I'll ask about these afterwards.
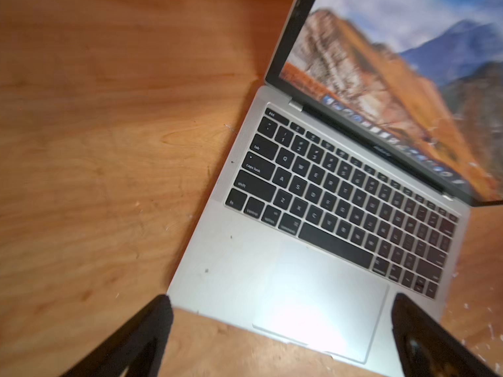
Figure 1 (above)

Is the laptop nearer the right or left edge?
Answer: Right.
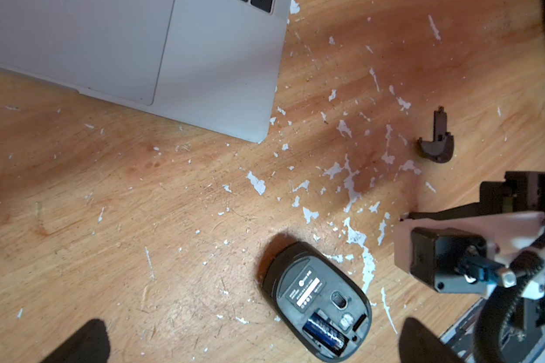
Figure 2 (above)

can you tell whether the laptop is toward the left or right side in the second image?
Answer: Left.
